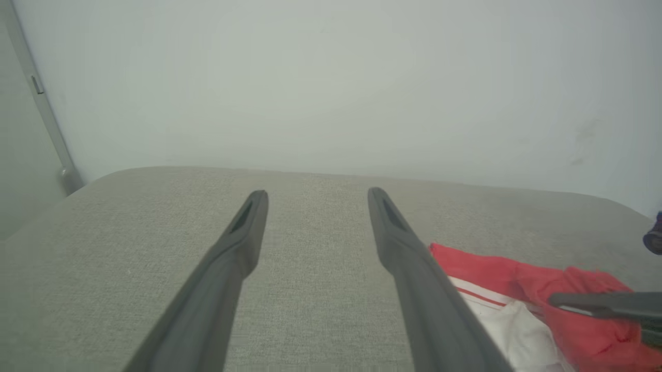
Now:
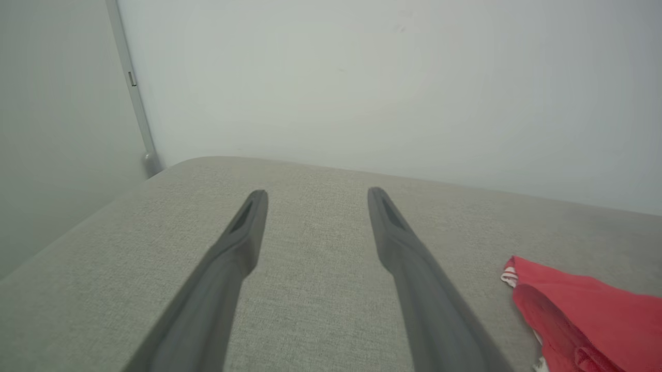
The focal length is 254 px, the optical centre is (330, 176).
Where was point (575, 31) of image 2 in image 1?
[484, 33]
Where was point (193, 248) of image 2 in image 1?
[112, 275]
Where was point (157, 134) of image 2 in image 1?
[74, 146]
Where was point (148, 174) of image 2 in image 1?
[66, 191]
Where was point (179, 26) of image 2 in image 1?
[89, 25]
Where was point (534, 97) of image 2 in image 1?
[454, 93]
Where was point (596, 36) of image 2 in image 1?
[502, 37]
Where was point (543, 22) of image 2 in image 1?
[457, 25]
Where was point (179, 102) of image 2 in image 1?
[97, 109]
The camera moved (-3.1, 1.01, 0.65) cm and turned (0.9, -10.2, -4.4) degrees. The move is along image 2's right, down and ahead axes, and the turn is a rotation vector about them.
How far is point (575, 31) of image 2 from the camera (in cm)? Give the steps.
Match in image 1: (484, 33)
Lens distortion: too large to triangulate
Depth by eye ~ 48.0 cm
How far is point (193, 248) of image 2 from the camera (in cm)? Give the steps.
Match in image 1: (112, 275)
Lens distortion: too large to triangulate
Depth by eye ~ 27.4 cm
